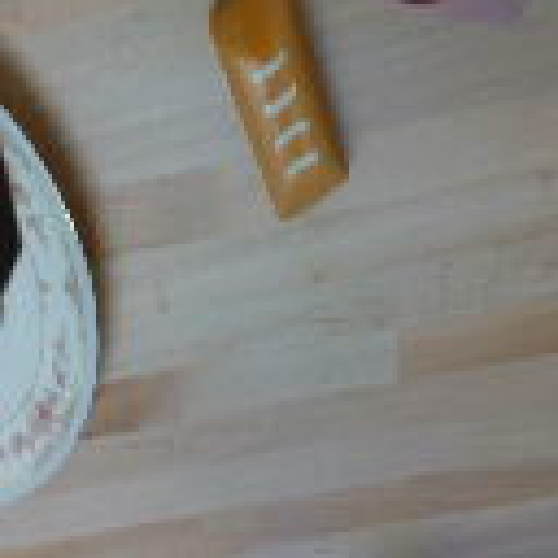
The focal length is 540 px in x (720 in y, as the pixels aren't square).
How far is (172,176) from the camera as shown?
0.34 m

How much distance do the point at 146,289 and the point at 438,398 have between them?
0.737ft

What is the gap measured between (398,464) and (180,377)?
181 millimetres

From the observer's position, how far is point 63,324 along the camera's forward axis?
0.37m

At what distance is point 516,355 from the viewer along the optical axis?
39.5 centimetres

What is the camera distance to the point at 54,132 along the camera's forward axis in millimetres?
333

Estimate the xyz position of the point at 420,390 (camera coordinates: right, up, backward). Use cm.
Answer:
(10.6, -6.3, -40.6)

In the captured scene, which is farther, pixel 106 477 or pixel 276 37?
pixel 106 477

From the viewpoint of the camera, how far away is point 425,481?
0.44 m

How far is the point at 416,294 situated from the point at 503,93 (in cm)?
11.1

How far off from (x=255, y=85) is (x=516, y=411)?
275mm

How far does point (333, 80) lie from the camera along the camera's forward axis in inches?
12.67

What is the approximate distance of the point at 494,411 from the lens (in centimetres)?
41.4

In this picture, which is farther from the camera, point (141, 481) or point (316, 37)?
point (141, 481)

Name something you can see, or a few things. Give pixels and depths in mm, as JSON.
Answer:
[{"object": "white platter", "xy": [45, 329], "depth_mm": 378}]

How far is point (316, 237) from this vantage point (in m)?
0.36

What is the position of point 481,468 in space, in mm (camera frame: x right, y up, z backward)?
(162, -115, -436)
